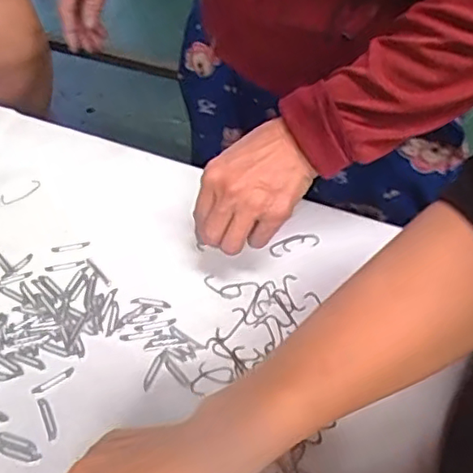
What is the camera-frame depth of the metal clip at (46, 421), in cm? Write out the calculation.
Edges: (41, 397), (54, 440)
Actual span parallel to the image plane ~ 3.2 cm
Apparent span = sqrt((54 - 41)**2 + (440 - 397)**2) = 45 px
Focal length ~ 600 px
Depth = focal length * actual span / apparent span = 600 * 3.2 / 45 = 42.7 cm
